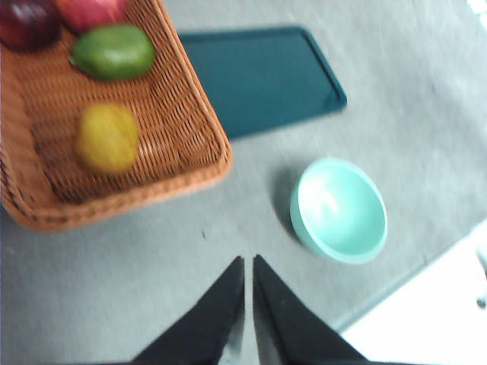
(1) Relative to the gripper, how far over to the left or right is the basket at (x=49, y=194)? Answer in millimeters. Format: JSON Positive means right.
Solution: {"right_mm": -180}
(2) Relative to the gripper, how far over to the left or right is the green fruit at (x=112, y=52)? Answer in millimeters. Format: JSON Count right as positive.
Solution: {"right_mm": -137}
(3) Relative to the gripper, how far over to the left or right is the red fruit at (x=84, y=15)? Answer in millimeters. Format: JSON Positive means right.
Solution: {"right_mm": -167}
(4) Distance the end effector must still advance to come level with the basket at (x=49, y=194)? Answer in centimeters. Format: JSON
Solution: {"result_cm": 18.4}
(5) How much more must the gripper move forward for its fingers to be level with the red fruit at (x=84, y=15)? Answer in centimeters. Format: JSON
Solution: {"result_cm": 28.0}
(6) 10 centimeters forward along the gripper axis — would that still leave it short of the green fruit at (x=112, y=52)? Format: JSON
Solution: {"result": true}
